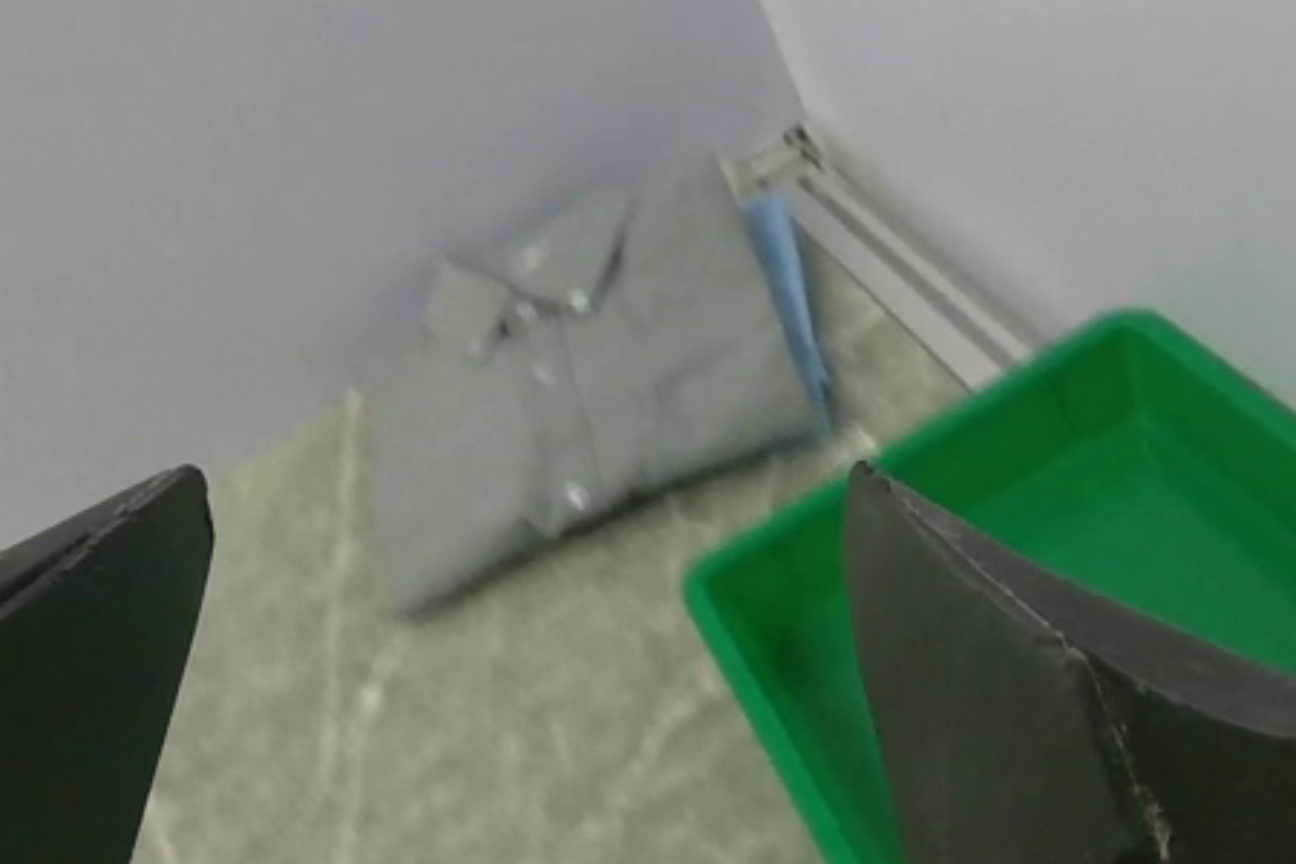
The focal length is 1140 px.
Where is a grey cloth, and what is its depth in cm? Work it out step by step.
Pixel: (588, 364)
Opposite edges: (371, 465), (767, 285)
Apparent size = √((767 − 371)² + (465 − 285)²) = 435 px
True size ≈ 27.0 cm
Distance from the camera = focal length × true size ÷ apparent size = 1140 × 27.0 ÷ 435 = 70.8 cm
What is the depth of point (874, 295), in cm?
67.5
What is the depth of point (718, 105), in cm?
81.0
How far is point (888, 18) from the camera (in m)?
0.60
